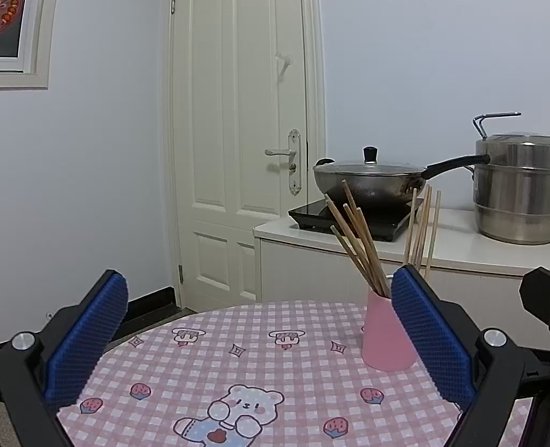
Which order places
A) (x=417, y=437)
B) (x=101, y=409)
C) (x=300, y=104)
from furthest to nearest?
(x=300, y=104) → (x=101, y=409) → (x=417, y=437)

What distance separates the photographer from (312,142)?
122.5cm

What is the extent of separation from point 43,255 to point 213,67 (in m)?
1.22

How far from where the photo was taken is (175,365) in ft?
1.35

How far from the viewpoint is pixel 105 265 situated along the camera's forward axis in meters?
1.58

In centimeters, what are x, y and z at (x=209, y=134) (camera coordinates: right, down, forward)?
(-31.4, -42.1, 153.3)

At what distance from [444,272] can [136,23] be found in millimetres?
1813

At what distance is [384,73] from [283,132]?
0.47 meters

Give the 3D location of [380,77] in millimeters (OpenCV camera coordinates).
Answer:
(366, -486, 1021)

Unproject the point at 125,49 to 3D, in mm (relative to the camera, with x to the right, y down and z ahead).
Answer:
(-790, -894, 1447)

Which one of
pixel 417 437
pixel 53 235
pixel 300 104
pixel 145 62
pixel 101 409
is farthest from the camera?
pixel 145 62

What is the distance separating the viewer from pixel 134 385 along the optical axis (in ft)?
1.17

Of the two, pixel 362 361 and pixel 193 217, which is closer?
pixel 362 361

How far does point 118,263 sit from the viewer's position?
1.64 metres

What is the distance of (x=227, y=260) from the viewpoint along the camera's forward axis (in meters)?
1.64

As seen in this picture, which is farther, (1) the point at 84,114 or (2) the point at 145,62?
(2) the point at 145,62

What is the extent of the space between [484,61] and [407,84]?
284 mm

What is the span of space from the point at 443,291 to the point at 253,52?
1.19 metres

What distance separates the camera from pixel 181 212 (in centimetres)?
176.5

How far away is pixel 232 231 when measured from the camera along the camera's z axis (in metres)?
1.58

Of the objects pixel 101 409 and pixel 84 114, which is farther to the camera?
pixel 84 114

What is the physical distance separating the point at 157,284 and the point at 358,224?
1740 mm

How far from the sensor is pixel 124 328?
5.368 ft
